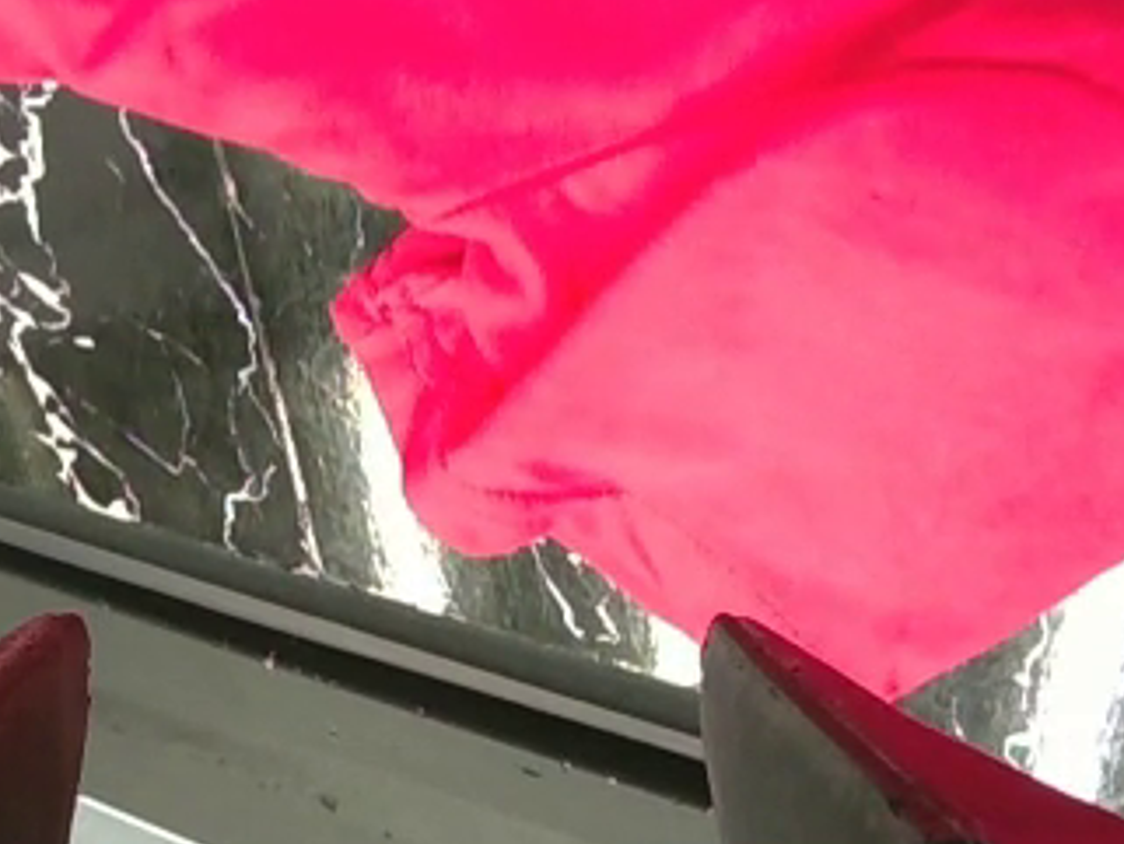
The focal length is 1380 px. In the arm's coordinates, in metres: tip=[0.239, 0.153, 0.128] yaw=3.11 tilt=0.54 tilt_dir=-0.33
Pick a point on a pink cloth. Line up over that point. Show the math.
Pink cloth: at (919, 54)
Spot straight below the gripper: (710, 221)
Error right in the picture ≈ 0.024 m
Error up in the picture ≈ 0.031 m
Picture right, in the arm's axes = (cos(yaw), sin(yaw)) = (cos(3.11), sin(3.11)) = (-1.000, 0.032)
Picture up, in the arm's axes = (-sin(yaw), cos(yaw)) = (-0.032, -1.000)
Move = error right * picture right + error up * picture up = 0.024 * (-1.000, 0.032) + 0.031 * (-0.032, -1.000) = (-0.025, -0.030) m
Target = tip + move = (0.239, 0.153) + (-0.025, -0.030) = (0.214, 0.123) m
Distance to move = sqrt((-0.025)^2 + (-0.030)^2) = 0.039 m
Lined up already (within 0.02 m)? 0.039 >= 0.02, so no
